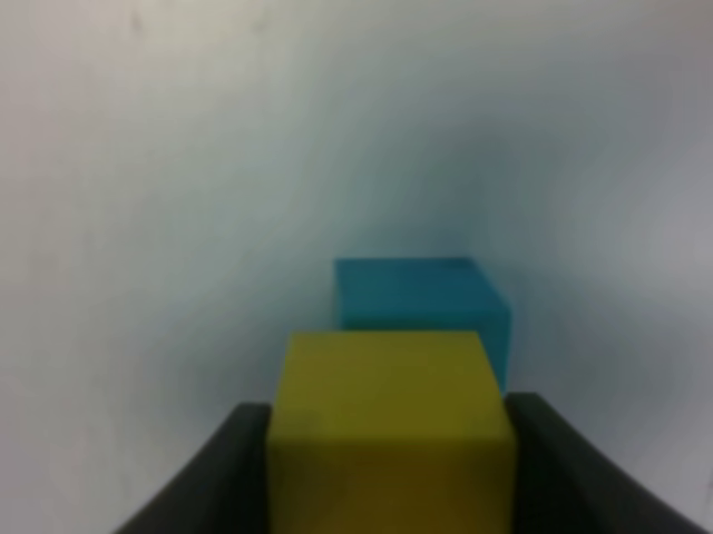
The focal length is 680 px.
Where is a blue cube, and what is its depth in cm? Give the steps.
Location: (418, 294)
Edges: (335, 266), (509, 334)
Apparent span = √((509 − 335)² + (334 − 266)²) = 187 px
True span ≈ 5.0 cm
Depth = focal length × true span / apparent span = 680 × 5.0 / 187 = 18.2 cm
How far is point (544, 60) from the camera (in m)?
0.179
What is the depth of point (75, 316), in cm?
18.4
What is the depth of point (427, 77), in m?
0.177
